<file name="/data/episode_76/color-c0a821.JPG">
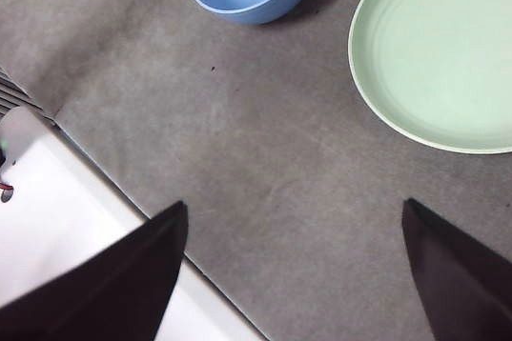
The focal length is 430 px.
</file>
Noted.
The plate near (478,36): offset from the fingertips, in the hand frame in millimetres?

right 147mm / up 3mm / forward 240mm

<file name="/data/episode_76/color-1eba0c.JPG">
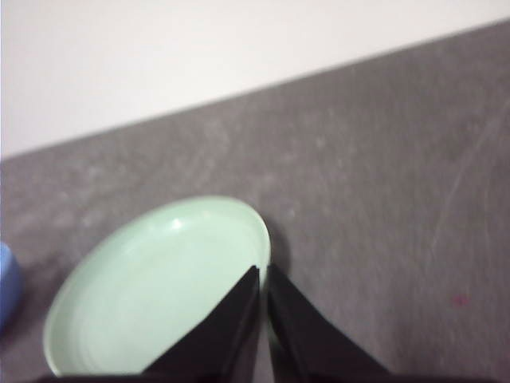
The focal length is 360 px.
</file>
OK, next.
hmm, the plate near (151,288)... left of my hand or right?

left

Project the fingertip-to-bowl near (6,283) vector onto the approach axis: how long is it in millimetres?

roughly 178mm

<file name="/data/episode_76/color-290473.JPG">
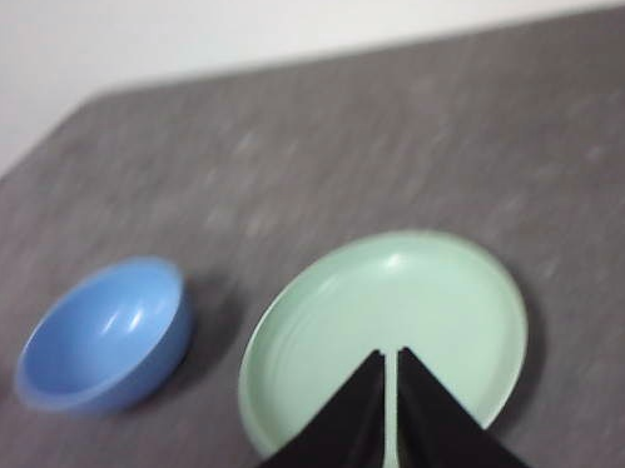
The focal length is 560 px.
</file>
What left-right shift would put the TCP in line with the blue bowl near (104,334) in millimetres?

left 244mm

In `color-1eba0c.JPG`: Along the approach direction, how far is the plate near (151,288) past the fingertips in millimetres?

roughly 172mm

